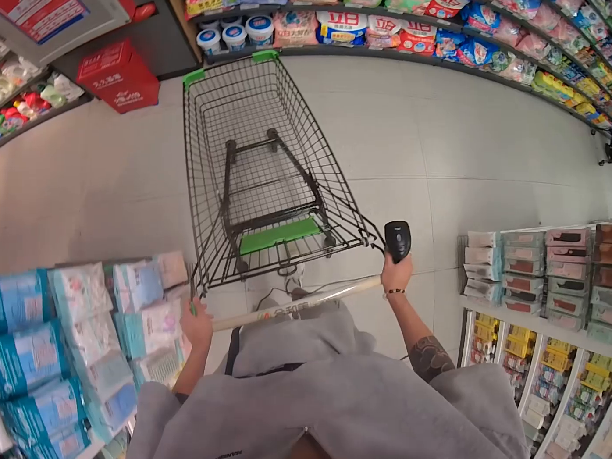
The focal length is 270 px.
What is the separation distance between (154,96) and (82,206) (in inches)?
38.22

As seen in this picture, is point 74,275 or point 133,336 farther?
point 133,336

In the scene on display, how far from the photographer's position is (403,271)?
611mm

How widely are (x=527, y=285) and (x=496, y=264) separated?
0.273 metres

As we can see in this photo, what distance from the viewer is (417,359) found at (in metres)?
0.453

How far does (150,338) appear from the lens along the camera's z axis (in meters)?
0.721

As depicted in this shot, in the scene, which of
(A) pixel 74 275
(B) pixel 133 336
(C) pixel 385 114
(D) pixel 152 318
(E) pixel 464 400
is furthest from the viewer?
(C) pixel 385 114

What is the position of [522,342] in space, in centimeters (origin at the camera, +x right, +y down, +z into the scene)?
(125.3, 61.1, 106.6)

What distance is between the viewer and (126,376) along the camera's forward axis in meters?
0.573

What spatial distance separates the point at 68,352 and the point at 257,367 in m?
0.459

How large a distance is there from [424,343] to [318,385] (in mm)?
244

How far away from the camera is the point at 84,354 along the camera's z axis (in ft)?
1.434

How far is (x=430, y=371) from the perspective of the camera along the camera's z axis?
0.410 m

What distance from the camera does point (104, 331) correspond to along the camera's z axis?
0.530 metres

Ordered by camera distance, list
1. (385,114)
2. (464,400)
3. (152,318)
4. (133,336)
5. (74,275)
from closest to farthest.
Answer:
(464,400) → (74,275) → (133,336) → (152,318) → (385,114)

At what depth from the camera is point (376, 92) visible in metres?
1.807

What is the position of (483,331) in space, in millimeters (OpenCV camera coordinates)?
(1191, 648, 1418)

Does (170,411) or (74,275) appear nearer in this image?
(170,411)

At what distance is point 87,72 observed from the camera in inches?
37.54

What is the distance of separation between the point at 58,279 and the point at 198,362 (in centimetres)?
39.1

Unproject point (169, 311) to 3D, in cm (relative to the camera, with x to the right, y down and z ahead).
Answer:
(-48.5, 29.4, 85.3)

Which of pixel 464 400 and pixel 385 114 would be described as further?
pixel 385 114

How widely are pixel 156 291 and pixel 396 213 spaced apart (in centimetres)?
150.8
